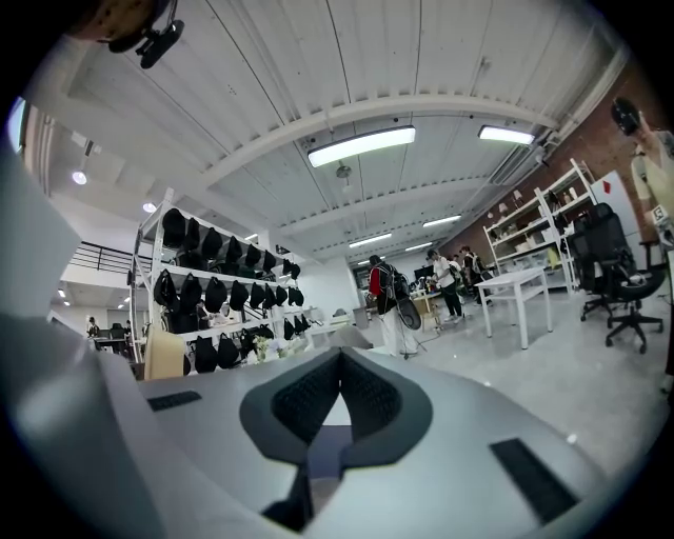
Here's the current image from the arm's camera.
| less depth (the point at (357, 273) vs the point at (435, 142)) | the point at (435, 142) |
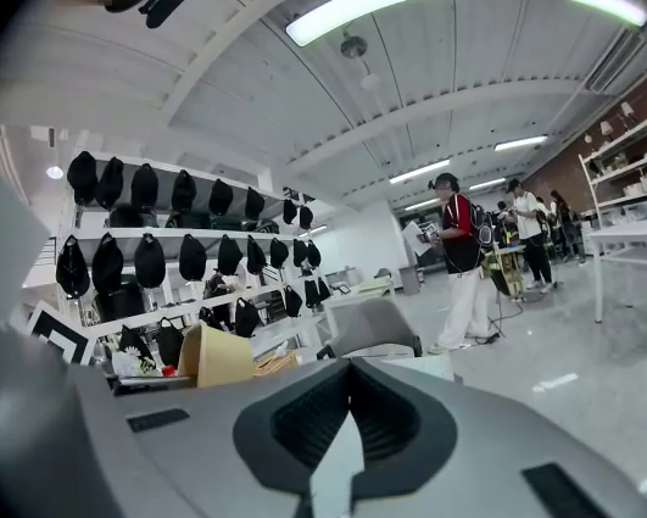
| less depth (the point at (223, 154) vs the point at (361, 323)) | the point at (361, 323) |
